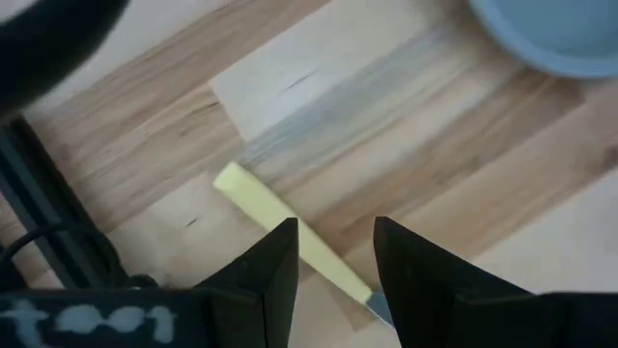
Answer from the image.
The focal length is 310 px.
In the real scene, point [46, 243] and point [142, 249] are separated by 2 inches, point to point.
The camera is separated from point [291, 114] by 7 inches.
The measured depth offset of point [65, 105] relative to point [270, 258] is 4 inches.
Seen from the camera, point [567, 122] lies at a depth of 8 inches.
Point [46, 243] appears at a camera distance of 6 inches.
